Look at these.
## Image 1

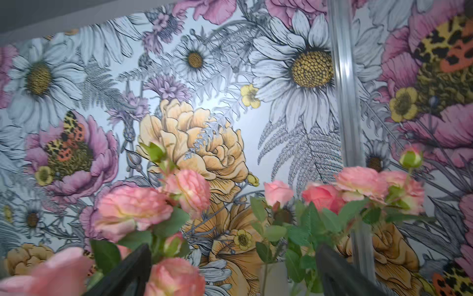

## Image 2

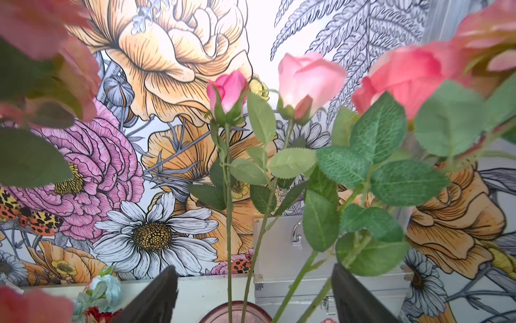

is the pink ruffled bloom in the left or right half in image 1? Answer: Right
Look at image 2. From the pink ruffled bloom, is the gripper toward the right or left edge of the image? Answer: Right
